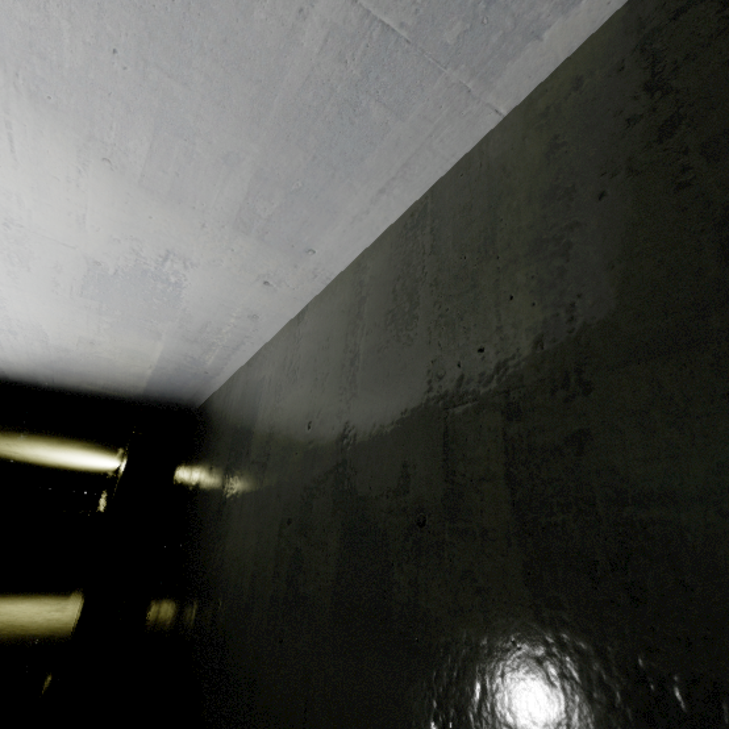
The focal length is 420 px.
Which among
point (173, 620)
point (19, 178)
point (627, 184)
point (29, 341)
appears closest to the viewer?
point (627, 184)

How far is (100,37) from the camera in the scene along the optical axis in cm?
141

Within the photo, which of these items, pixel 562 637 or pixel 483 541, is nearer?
pixel 562 637

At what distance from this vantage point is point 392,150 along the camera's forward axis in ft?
5.70

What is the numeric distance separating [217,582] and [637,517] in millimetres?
2807

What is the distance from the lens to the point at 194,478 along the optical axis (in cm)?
448

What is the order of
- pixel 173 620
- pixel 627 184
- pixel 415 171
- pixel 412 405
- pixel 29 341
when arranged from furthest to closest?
pixel 29 341 > pixel 173 620 > pixel 415 171 > pixel 412 405 > pixel 627 184

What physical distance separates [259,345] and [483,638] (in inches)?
117

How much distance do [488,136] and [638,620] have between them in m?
1.57

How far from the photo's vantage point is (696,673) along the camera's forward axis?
0.70 metres

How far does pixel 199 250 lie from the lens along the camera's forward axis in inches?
96.8

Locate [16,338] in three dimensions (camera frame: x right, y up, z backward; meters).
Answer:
(-3.25, 0.24, -3.90)

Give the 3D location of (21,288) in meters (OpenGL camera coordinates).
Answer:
(-2.49, 0.55, -3.03)

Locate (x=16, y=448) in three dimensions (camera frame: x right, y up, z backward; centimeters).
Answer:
(-844, -201, -1018)

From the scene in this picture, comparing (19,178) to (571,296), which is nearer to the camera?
(571,296)

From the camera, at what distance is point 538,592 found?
0.96 meters

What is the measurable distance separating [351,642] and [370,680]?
0.48ft

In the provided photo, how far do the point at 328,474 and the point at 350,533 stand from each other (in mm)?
348

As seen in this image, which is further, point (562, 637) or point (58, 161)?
point (58, 161)

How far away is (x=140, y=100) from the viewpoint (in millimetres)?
1609

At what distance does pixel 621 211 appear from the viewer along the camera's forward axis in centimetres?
103

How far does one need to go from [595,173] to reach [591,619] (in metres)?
1.07

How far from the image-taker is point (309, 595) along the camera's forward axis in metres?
1.80
